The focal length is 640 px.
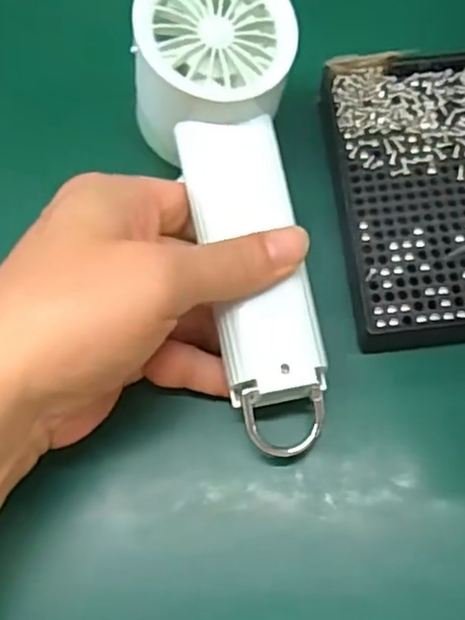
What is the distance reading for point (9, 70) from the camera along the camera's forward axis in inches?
19.66

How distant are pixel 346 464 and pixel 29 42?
15.68 inches

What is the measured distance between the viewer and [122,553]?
260mm

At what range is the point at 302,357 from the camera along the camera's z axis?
251mm

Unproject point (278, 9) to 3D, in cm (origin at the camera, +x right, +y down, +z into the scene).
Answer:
(1.9, -11.8, 27.3)

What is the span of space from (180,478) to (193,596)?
5.0 centimetres

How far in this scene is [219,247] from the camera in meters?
0.23

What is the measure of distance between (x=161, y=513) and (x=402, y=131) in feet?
0.68

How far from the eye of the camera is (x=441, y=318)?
278 millimetres

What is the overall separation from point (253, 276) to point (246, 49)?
94mm

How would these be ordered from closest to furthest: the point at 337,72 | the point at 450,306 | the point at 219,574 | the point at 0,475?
the point at 0,475 → the point at 219,574 → the point at 450,306 → the point at 337,72

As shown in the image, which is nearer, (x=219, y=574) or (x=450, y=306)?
(x=219, y=574)

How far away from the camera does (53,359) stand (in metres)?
0.20

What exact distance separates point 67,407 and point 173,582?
8.7 centimetres

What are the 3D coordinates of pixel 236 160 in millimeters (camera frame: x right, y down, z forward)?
(2, -60, 273)

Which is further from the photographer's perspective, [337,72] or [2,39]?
[2,39]

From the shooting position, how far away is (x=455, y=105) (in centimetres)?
31.5

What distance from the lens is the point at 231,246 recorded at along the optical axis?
0.24 m

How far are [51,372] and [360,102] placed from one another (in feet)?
0.66

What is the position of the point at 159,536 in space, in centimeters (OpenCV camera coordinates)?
(-3.1, 9.5, 26.3)

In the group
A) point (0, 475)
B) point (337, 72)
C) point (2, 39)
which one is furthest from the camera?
point (2, 39)

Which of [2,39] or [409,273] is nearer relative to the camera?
[409,273]

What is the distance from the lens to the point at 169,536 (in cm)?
26.2
